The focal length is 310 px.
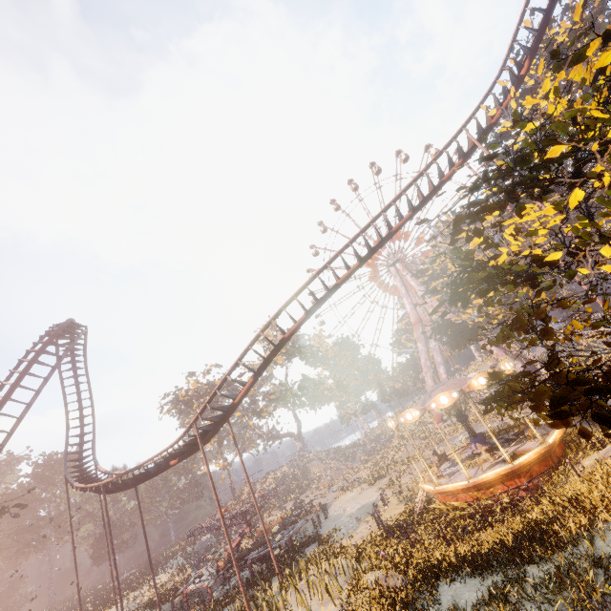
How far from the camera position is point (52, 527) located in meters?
55.8

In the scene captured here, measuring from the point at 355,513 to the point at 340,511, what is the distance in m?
3.73

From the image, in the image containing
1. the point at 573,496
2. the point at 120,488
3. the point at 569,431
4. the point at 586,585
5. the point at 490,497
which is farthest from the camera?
the point at 120,488

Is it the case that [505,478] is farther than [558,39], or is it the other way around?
[558,39]

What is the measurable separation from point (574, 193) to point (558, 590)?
7.65m

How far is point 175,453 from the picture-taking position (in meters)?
19.7

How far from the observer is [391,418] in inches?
677

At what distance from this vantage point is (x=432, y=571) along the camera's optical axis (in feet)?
31.6

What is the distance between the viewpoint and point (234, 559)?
571 inches

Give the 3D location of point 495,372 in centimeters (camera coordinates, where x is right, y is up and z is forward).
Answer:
(250, -88, 401)

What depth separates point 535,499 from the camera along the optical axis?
1182 centimetres

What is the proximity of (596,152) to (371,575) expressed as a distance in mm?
14342

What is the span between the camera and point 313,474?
53.8 m

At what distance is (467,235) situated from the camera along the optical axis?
405 cm

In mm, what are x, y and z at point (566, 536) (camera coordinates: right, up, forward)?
(6584, -5813, 7703)

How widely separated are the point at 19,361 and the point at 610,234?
29.7m

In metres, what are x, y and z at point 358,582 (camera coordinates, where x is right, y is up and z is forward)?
(1.97, -10.31, 11.35)

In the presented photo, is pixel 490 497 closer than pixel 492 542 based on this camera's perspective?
No

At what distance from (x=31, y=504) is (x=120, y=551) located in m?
22.5

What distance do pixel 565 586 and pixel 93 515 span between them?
80333 mm

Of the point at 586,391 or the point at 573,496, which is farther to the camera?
the point at 573,496

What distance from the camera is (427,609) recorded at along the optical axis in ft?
28.9

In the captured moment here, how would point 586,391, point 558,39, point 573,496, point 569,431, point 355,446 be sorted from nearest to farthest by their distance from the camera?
1. point 586,391
2. point 573,496
3. point 569,431
4. point 558,39
5. point 355,446
